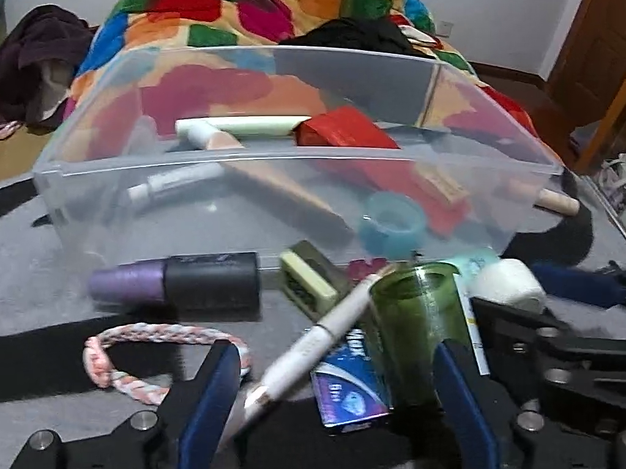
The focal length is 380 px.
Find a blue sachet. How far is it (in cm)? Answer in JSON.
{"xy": [349, 383], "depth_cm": 14.6}
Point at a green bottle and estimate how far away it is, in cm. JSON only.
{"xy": [417, 328], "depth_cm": 13.5}
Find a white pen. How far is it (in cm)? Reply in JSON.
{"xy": [313, 352], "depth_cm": 14.6}
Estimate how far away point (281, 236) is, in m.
0.175
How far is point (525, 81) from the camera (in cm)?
211.4
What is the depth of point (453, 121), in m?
0.274
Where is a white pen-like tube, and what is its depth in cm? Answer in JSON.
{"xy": [172, 184], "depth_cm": 13.9}
